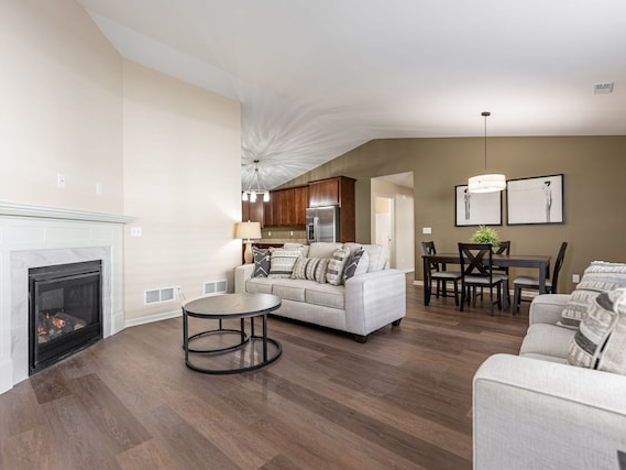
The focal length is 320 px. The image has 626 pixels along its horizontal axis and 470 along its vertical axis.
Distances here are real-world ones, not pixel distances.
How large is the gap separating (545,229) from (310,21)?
15.0ft

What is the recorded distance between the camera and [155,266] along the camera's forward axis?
12.8 ft

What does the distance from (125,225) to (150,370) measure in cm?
187

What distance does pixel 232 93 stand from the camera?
4507mm

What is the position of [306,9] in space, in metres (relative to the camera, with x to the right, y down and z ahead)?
(-0.05, -1.77, 2.51)

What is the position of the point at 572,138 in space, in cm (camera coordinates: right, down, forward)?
(384, -143, 466)

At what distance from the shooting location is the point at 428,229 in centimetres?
609

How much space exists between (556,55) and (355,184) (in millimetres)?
4901

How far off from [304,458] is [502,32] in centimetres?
308

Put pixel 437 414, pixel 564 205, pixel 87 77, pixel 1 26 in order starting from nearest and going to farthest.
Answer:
pixel 437 414 < pixel 1 26 < pixel 87 77 < pixel 564 205

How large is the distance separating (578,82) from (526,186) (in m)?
2.35

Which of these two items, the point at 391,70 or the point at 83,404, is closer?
the point at 83,404

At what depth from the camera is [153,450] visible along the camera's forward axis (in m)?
1.53

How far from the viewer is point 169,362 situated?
2.59 m

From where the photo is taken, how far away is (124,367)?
99.0 inches

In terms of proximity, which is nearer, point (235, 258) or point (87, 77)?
point (87, 77)

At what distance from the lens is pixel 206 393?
207 cm

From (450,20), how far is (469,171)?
371 centimetres

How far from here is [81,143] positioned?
300cm

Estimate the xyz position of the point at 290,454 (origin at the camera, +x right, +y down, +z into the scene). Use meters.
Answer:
(-0.10, 1.02, 1.49)

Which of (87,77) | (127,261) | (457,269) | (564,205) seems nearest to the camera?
(87,77)

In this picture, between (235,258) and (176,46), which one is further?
(235,258)

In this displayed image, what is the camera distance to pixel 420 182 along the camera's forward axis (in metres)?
6.20
